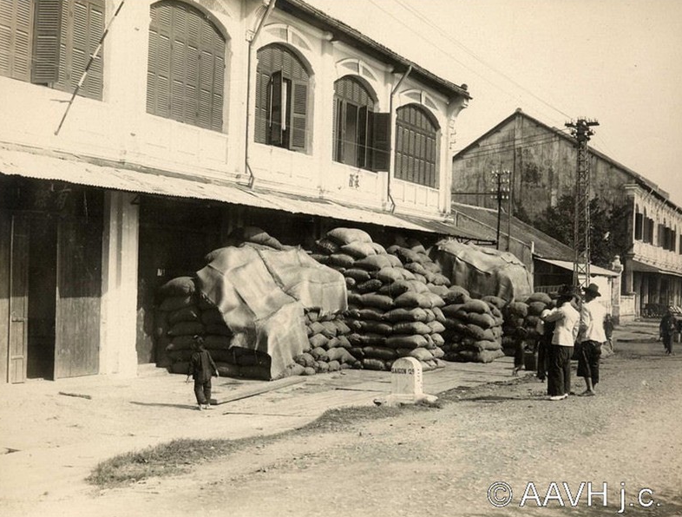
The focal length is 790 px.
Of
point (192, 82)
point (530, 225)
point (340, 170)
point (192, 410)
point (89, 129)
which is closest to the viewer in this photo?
point (192, 410)

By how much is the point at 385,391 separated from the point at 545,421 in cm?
329

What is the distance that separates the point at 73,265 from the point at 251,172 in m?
4.84

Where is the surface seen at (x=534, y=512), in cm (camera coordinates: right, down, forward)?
(134, 175, 543)

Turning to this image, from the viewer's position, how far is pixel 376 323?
1486 centimetres

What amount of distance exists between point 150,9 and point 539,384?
9136 millimetres

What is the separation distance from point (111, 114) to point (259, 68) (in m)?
4.65

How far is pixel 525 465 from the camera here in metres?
6.77

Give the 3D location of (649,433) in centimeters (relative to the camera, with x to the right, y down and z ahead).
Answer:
(330, 187, 844)

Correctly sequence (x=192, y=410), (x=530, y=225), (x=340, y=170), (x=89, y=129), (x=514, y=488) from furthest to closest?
(x=530, y=225)
(x=340, y=170)
(x=89, y=129)
(x=192, y=410)
(x=514, y=488)

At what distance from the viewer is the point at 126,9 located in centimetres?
1279

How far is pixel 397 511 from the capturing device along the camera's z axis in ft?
17.6

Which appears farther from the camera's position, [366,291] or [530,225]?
[530,225]

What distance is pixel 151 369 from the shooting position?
13.1 meters

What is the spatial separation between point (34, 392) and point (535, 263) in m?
24.2

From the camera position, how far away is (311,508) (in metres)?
5.41

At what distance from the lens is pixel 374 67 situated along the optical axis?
20.8 meters

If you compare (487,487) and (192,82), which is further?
(192,82)

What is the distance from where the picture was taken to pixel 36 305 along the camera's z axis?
439 inches

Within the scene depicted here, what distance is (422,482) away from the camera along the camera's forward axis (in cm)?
613

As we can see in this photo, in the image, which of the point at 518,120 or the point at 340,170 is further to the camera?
the point at 518,120

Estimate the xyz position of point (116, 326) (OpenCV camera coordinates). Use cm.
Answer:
(-353, 107, 1244)

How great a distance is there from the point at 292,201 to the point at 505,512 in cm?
1137
